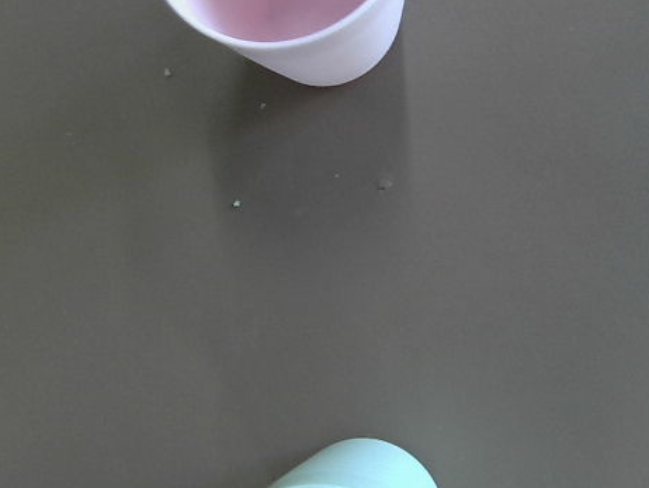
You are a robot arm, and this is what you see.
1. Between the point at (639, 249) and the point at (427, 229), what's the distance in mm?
75 mm.
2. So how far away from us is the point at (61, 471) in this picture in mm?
270 mm.
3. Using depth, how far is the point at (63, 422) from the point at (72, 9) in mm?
172 mm.
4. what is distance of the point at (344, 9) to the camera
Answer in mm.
249 mm.
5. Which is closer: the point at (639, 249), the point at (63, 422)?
The point at (639, 249).
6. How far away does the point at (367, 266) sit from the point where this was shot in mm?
248 mm.
